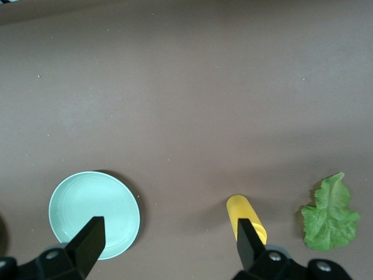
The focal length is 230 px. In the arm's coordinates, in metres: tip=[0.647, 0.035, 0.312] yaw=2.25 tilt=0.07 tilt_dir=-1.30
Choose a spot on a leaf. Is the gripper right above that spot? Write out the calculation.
Leaf: at (330, 216)
Spot straight below the gripper: (191, 156)
Gap right in the image ≈ 0.289 m
Gap up in the image ≈ -0.125 m
Image right, in the arm's axes = (cos(yaw), sin(yaw)) = (cos(2.25), sin(2.25)) = (-0.628, 0.778)
Image up, in the arm's axes = (-sin(yaw), cos(yaw)) = (-0.778, -0.628)
Move = gap right * image right + gap up * image up = 0.289 * (-0.628, 0.778) + (-0.125) * (-0.778, -0.628) = (-0.084, 0.303) m
New position = tip + move = (0.647, 0.035) + (-0.084, 0.303) = (0.563, 0.338) m
Length of the move = sqrt((-0.084)^2 + 0.303^2) = 0.314 m
Lined up (within 0.02 m)? 0.314 >= 0.02, so no
